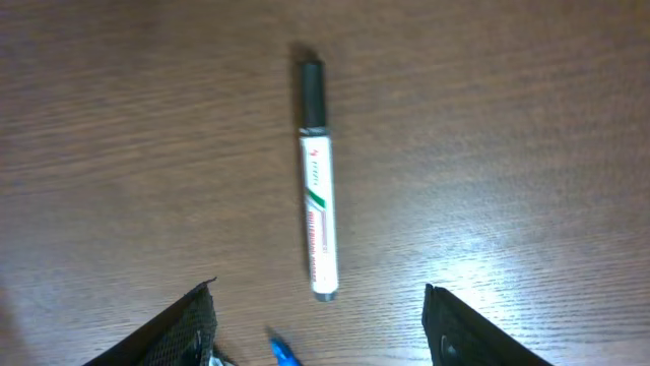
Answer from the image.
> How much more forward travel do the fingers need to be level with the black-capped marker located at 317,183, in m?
0.092
